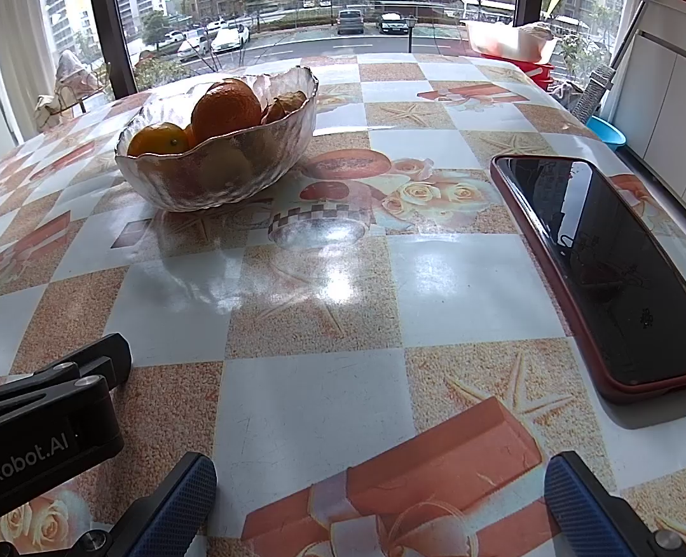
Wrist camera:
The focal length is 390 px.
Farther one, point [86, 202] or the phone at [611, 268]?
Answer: point [86, 202]
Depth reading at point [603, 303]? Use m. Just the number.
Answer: 0.132
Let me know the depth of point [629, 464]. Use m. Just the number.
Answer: 0.094
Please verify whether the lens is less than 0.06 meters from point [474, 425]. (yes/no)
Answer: No
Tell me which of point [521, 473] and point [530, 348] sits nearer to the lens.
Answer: point [521, 473]
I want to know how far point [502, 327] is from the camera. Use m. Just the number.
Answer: 0.139
